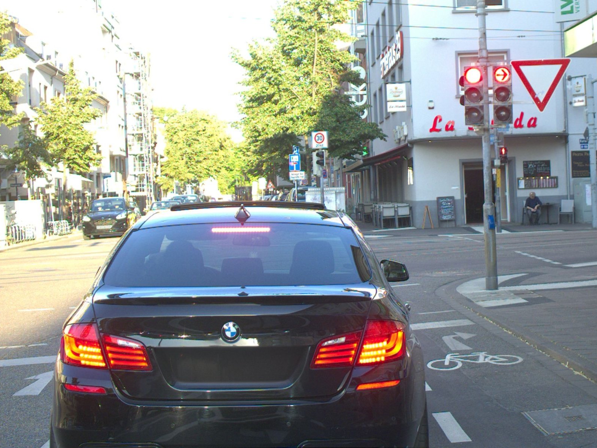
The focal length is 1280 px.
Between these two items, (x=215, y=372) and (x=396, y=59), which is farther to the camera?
(x=396, y=59)

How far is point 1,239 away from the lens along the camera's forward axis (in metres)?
45.4

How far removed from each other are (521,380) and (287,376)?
4684 mm

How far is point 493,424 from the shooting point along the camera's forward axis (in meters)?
8.39

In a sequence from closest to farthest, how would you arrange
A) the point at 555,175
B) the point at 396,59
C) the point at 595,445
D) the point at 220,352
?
the point at 220,352 → the point at 595,445 → the point at 555,175 → the point at 396,59

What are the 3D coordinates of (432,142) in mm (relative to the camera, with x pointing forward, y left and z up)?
(46661, -4900, 2955)

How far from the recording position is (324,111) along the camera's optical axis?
165ft

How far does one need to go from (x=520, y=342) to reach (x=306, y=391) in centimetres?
702

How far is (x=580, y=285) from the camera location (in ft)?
58.8

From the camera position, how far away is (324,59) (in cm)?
5113

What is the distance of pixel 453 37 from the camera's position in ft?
152

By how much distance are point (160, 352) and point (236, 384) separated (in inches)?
15.4

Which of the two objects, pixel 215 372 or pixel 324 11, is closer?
pixel 215 372

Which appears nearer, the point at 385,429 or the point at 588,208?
the point at 385,429

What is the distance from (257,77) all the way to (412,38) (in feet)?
20.9

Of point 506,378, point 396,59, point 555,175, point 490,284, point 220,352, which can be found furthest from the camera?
point 396,59

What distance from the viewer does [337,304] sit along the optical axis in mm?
5687

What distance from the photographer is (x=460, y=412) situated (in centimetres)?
879

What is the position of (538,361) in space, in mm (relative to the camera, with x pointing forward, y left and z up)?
(10795, -2031, -1160)

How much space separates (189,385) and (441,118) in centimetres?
4173

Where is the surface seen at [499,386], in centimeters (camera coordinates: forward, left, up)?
(979, -154, -124)

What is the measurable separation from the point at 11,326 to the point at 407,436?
34.6ft

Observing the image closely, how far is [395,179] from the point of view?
198 ft
